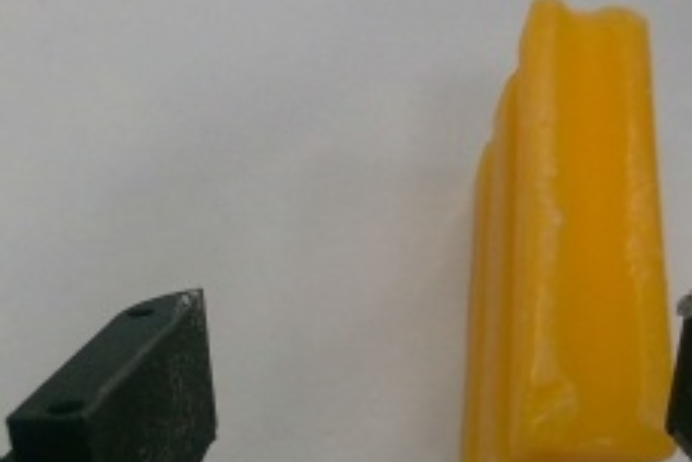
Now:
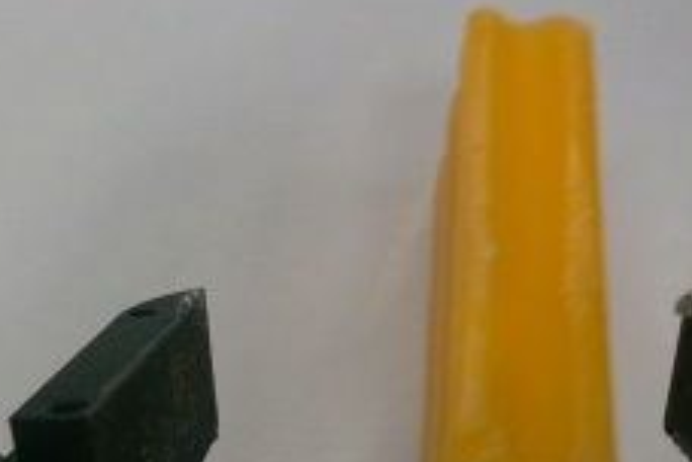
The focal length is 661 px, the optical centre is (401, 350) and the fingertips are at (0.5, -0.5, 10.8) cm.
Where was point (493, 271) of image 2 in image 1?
[560, 237]
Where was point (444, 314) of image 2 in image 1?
[499, 285]
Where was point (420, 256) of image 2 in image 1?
[460, 240]
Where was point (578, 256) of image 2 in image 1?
[639, 228]
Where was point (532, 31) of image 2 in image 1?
[592, 20]
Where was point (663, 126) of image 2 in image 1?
out of view
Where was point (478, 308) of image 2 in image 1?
[547, 271]
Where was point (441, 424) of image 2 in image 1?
[502, 383]
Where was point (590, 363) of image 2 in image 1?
[652, 325]
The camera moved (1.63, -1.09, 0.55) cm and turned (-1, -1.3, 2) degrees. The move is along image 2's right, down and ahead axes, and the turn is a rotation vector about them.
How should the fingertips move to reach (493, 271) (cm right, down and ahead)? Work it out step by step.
Match in image 1: (560, 237)
Lens distortion: small
Without the rotation = (560, 237) rotated by (1, 1.3, -2) degrees = (572, 219)
Shift in x = 572 - 493 = 79 px
Pixels from centre = 572 - 401 = 171 px
Depth = (focal length · move right - pixels from centre · move ahead) / shift = (661 · 1.63 - 171 · 0.55) / 79 = (1077.43 - 94.05) / 79 = 983.38 / 79 = 12.4 cm
Right of the camera = (x - centre x) · depth / focal length = (493 - 401) · 12.4 / 661 = 1.7 cm
Down from the camera = (y - centre y) · depth / focal length = (271 - 350) · 12.4 / 661 = -1.5 cm
From the fingertips = (right, down, depth) - fingertips = (1.7, -1.5, 12.4) - (0.5, -0.5, 10.8) = (1.2, -1.0, 1.6) cm
Between the fingers? no
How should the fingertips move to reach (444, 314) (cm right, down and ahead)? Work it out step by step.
Match in image 1: (499, 285)
Lens distortion: small
Without the rotation = (499, 285) rotated by (1, 1.3, -2) degrees = (512, 269)
Shift in x = 512 - 444 = 68 px
Pixels from centre = 512 - 401 = 111 px
Depth = (focal length · move right - pixels from centre · move ahead) / shift = (661 · 1.63 - 111 · 0.55) / 68 = (1077.43 - 61.05) / 68 = 1016.38 / 68 = 14.9 cm
Right of the camera = (x - centre x) · depth / focal length = (444 - 401) · 14.9 / 661 = 1.0 cm
Down from the camera = (y - centre y) · depth / focal length = (314 - 350) · 14.9 / 661 = -0.8 cm
From the fingertips = (right, down, depth) - fingertips = (1.0, -0.8, 14.9) - (0.5, -0.5, 10.8) = (0.5, -0.3, 4.1) cm
Between the fingers? no
